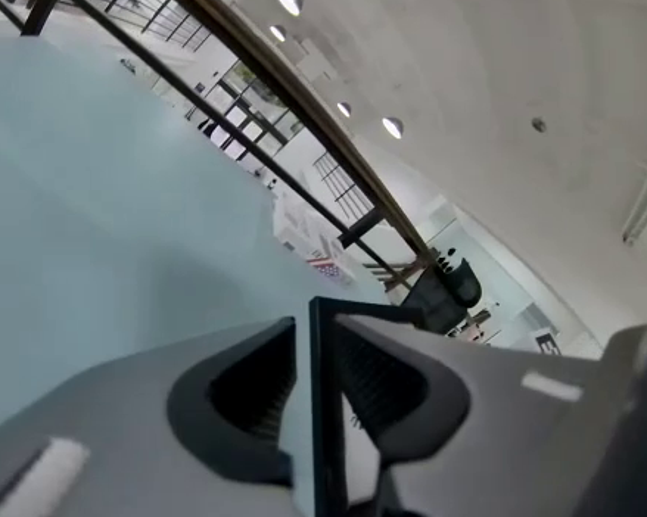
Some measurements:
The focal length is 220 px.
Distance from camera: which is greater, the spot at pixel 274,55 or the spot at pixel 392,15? the spot at pixel 392,15
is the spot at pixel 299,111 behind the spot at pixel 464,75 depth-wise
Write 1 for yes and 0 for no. 0
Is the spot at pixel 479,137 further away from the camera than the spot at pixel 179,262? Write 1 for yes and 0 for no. 1
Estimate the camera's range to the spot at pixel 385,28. 8.3 ft
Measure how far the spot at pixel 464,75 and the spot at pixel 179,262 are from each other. 14.2 ft
